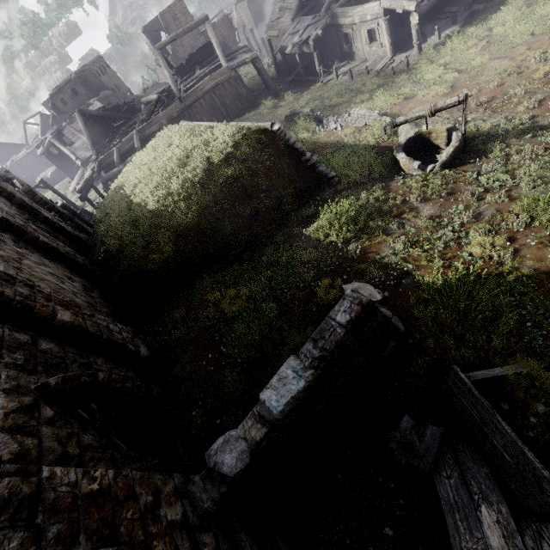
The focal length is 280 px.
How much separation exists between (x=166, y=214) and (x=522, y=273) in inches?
375

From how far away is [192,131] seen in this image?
1147cm

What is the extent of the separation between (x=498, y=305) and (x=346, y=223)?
4.33 metres

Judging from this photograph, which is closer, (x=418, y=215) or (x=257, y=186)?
(x=418, y=215)

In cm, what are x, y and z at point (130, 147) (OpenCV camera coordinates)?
(-1249, -1101, 2372)

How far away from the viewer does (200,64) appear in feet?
91.9

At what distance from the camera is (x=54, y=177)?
46.7 meters

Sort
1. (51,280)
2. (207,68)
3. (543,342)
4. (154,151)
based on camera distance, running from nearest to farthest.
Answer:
(543,342) < (51,280) < (154,151) < (207,68)

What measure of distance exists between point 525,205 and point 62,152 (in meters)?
49.8

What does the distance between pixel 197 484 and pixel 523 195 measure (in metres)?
9.65

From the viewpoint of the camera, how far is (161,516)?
2.97m

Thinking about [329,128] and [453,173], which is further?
[329,128]

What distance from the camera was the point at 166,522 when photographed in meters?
2.94

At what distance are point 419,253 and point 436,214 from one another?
176 centimetres

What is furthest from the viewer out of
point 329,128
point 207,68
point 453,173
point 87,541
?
point 207,68

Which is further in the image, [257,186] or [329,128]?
[329,128]

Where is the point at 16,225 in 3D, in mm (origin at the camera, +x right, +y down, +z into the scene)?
(-7777, -1488, 8281)

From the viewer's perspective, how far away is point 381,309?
4.71 meters

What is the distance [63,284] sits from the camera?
7.85 metres

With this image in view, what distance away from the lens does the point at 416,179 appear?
9.27m

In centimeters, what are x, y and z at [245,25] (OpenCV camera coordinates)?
(-557, -4687, 5162)

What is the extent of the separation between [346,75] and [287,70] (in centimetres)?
693

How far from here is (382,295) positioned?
4.84 meters
